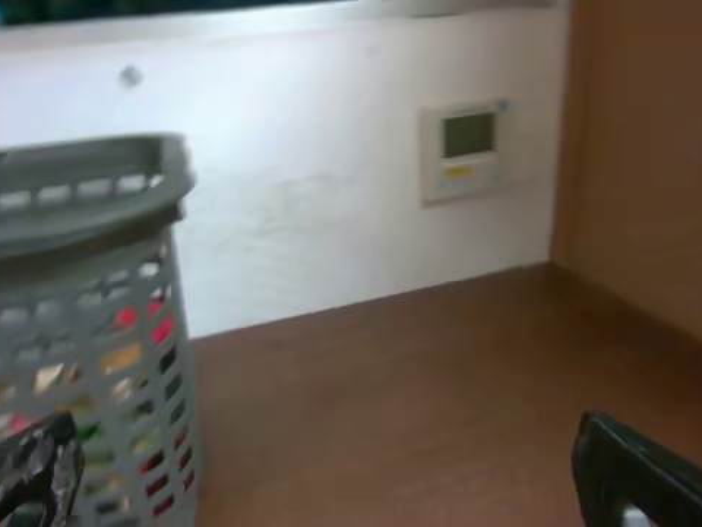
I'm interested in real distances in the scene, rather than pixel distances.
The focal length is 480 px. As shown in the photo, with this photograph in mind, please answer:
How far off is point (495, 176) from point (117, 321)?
0.557 metres

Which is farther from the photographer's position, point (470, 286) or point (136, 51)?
point (470, 286)

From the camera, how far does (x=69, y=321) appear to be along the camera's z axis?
246 mm

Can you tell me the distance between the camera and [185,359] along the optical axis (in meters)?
0.335

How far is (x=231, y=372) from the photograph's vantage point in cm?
56.0

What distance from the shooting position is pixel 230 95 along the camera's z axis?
0.536 metres

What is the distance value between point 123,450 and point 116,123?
363 millimetres

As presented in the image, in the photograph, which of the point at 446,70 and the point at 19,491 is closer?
the point at 19,491

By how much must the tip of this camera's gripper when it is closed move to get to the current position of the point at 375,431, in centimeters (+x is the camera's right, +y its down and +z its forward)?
(2.8, 12.8, 36.8)

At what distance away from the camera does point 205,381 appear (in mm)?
548

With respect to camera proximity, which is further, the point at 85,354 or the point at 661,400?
the point at 661,400

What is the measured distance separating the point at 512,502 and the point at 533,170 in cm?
47.3

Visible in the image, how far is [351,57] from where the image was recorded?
22.16 inches

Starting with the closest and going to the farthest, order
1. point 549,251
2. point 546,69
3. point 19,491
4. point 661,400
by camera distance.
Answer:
point 19,491
point 661,400
point 546,69
point 549,251

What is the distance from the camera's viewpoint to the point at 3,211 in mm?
435

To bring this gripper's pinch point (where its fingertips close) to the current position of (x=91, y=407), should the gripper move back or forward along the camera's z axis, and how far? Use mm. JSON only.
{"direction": "forward", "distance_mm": 183}

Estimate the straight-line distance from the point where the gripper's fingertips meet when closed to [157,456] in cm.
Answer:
28.1

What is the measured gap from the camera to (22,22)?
0.475 metres

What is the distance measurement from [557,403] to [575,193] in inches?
14.01

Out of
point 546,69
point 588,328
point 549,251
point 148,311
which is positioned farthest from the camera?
point 549,251

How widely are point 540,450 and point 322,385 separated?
0.227 meters

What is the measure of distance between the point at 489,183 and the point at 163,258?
515 mm

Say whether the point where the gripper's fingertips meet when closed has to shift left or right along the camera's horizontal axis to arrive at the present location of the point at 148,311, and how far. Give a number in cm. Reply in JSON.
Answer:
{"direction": "left", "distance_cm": 11.6}

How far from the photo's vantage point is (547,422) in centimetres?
45.9

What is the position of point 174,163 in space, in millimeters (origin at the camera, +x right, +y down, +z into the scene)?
(-118, -67, 312)

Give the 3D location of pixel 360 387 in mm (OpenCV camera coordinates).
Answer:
(10, 136, 524)

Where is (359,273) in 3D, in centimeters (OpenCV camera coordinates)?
(1.1, 1.3, 67.8)
